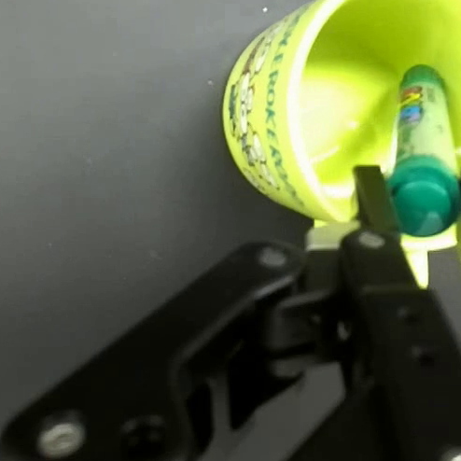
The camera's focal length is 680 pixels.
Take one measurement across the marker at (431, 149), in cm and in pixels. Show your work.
Real size ≈ 1.6 cm
Edges: (395, 154), (454, 147)
Apparent size = sqrt((454 - 395)^2 + (154 - 147)^2) = 59 px
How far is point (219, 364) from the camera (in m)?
0.10
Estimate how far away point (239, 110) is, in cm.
24.6
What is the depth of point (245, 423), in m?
0.12
